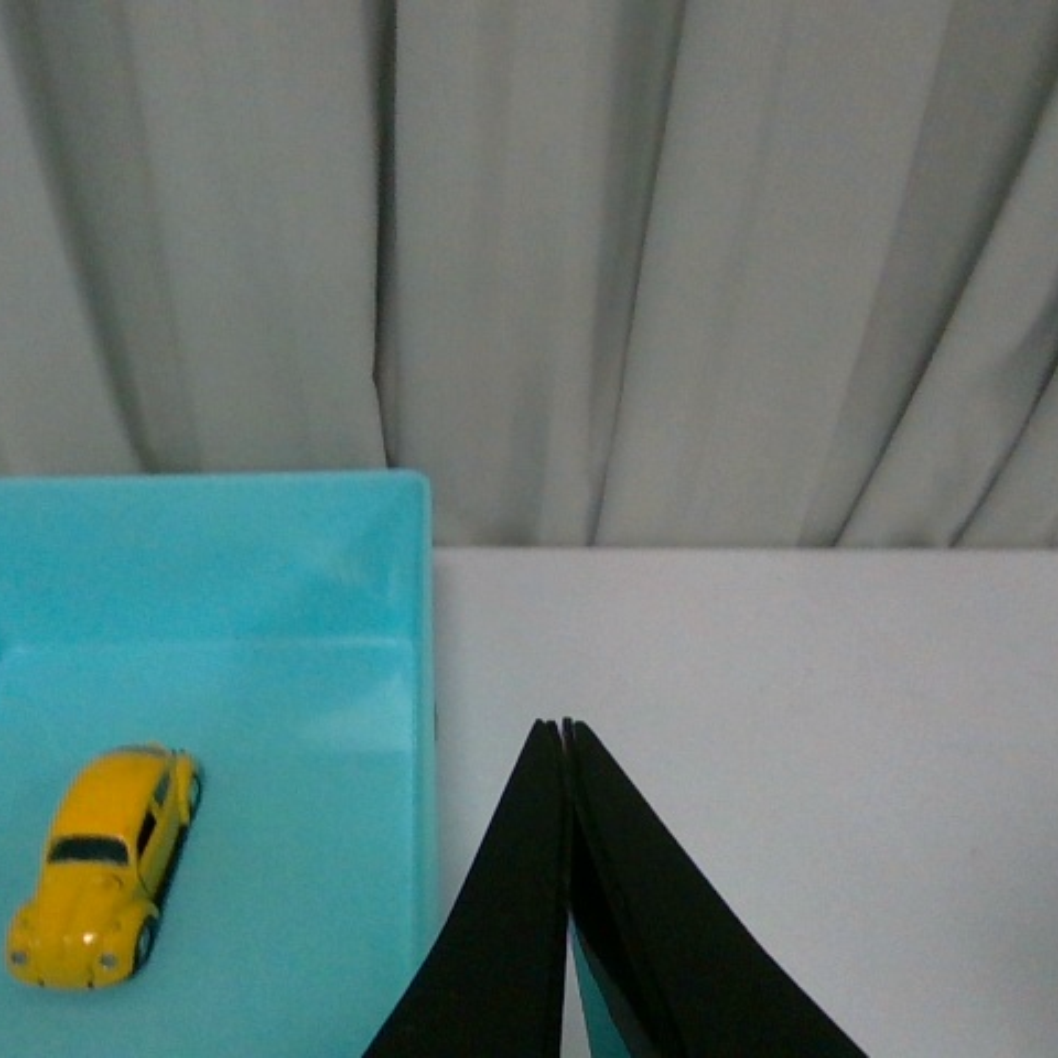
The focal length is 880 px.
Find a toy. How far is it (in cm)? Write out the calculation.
Location: (84, 935)
Edges: (65, 985), (141, 746)
Size in pixels = √((141 - 65)² + (985 - 746)²) = 251 px
Physical size ≈ 9.3 cm
Depth = focal length · physical size / size in pixels = 880 · 9.3 / 251 = 32.6 cm
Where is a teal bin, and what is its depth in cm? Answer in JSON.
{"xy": [36, 627], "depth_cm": 46.9}
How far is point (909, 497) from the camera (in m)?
0.537
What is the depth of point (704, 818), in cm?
39.2
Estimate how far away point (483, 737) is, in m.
0.429
